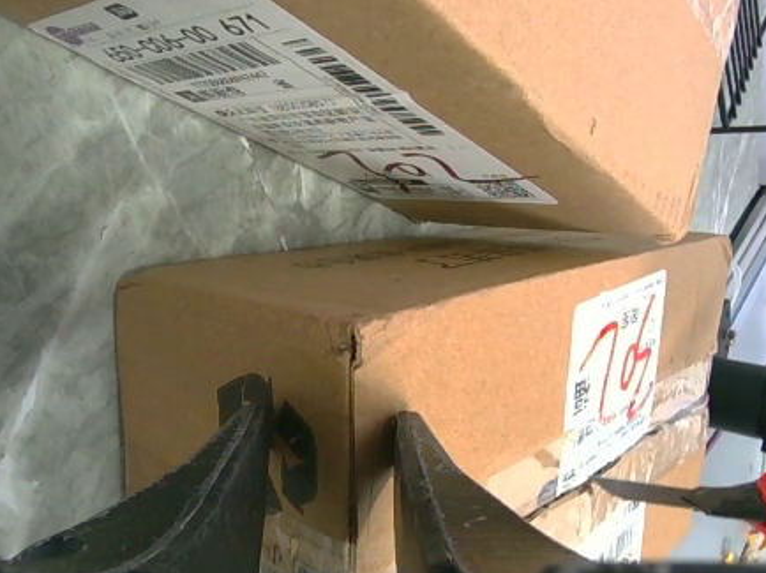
Q: Looking at this frame, how far are the fingertips from the box near x=479, y=69? Give it in inches.
A: About 3.0 in straight-line.
